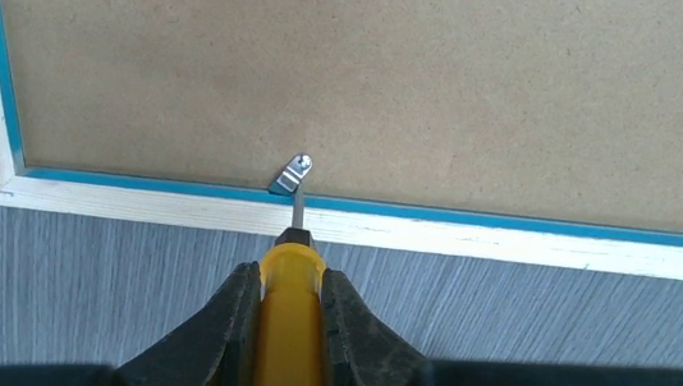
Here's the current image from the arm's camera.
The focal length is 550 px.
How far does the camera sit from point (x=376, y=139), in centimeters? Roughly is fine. Maybe 21 cm.
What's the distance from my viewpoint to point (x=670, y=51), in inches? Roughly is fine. 8 in, roughly.
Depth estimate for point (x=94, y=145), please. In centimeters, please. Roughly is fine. 22 cm.
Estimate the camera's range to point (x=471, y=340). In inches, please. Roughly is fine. 10 in from the camera.
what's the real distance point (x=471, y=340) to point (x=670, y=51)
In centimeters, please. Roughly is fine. Estimated: 14 cm.
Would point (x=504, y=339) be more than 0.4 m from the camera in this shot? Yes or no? No.
